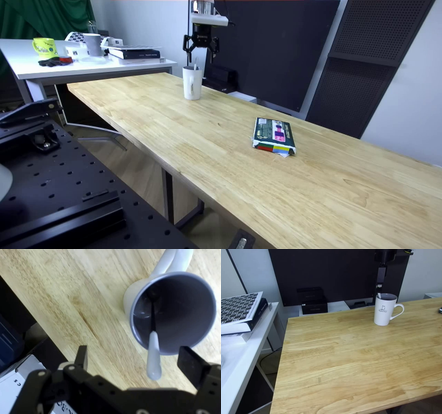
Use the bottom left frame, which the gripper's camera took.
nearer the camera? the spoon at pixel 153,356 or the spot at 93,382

The spot at 93,382

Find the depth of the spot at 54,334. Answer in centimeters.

30.2 cm

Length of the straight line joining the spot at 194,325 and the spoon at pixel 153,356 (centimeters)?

7.4 cm

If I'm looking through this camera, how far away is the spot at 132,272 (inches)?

10.8 in

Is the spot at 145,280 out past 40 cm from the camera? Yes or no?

No

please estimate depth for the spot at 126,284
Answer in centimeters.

28.1 cm

